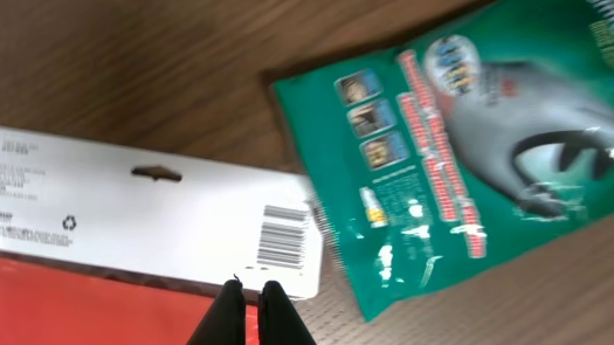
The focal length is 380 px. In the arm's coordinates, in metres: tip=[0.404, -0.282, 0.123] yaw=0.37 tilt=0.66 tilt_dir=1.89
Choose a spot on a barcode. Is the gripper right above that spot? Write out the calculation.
Barcode: at (285, 237)
Going straight down, the gripper lands at: (243, 270)
Error right in the picture ≈ 0.023 m
Error up in the picture ≈ 0.018 m
Picture right, in the arm's axes = (cos(yaw), sin(yaw)) = (cos(0.37), sin(0.37)) = (0.932, 0.362)
Picture up, in the arm's axes = (-sin(yaw), cos(yaw)) = (-0.362, 0.932)
Move = error right × picture right + error up × picture up = 0.023 × (0.932, 0.362) + 0.018 × (-0.362, 0.932) = (0.015, 0.025) m
Target = tip + move = (0.404, -0.282) + (0.015, 0.025) = (0.419, -0.257) m
Length of the move = √(0.015² + 0.025²) = 0.029 m
Lined up (within 0.02 m)? 0.029 ≥ 0.02, so no
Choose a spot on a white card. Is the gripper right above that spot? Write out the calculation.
White card: at (133, 208)
Going straight down, the gripper lands at: (243, 270)
Error right in the picture ≈ -0.063 m
Error up in the picture ≈ 0.033 m
Picture right, in the arm's axes = (cos(yaw), sin(yaw)) = (cos(0.37), sin(0.37)) = (0.932, 0.362)
Picture up, in the arm's axes = (-sin(yaw), cos(yaw)) = (-0.362, 0.932)
Move = error right × picture right + error up × picture up = -0.063 × (0.932, 0.362) + 0.033 × (-0.362, 0.932) = (-0.071, 0.008) m
Target = tip + move = (0.404, -0.282) + (-0.071, 0.008) = (0.333, -0.274) m
Length of the move = √((-0.071)² + 0.008²) = 0.071 m
Lined up (within 0.02 m)? 0.071 ≥ 0.02, so no
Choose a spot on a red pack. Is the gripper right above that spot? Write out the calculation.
Red pack: at (85, 314)
Going straight down, the gripper lands at: (243, 270)
Error right in the picture ≈ -0.084 m
Error up in the picture ≈ -0.023 m
Picture right, in the arm's axes = (cos(yaw), sin(yaw)) = (cos(0.37), sin(0.37)) = (0.932, 0.362)
Picture up, in the arm's axes = (-sin(yaw), cos(yaw)) = (-0.362, 0.932)
Move = error right × picture right + error up × picture up = -0.084 × (0.932, 0.362) + (-0.023) × (-0.362, 0.932) = (-0.070, -0.052) m
Target = tip + move = (0.404, -0.282) + (-0.070, -0.052) = (0.334, -0.334) m
Length of the move = √((-0.070)² + (-0.052)²) = 0.087 m
Lined up (within 0.02 m)? 0.087 ≥ 0.02, so no
